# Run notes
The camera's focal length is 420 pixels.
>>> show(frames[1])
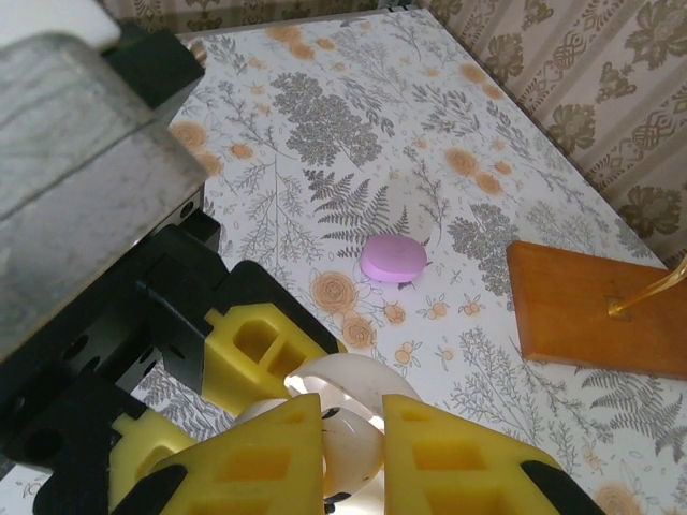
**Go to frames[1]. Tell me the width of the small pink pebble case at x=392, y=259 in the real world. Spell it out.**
Six centimetres

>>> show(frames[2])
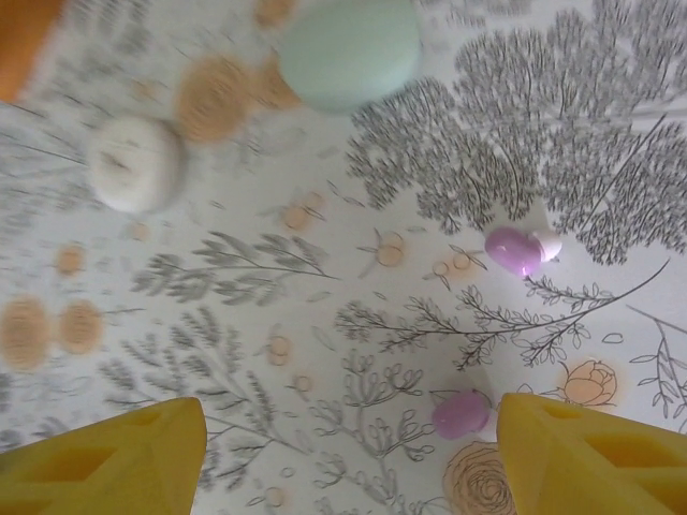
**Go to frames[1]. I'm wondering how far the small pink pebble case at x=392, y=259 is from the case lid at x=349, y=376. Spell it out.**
Twenty-eight centimetres

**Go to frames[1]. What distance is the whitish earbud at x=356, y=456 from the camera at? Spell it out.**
Nine centimetres

